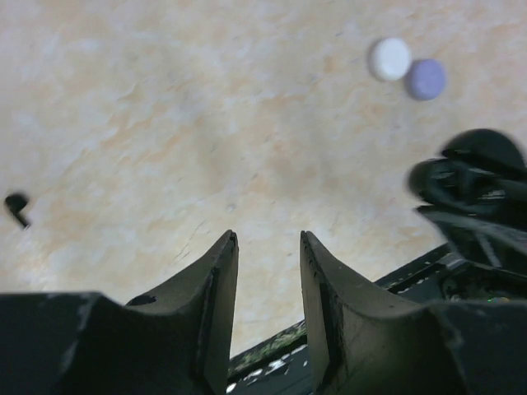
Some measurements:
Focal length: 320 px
**Please say distance from gripper finger tip until the dark earbud near (16, 207). No need to be exact.**
About 27 cm

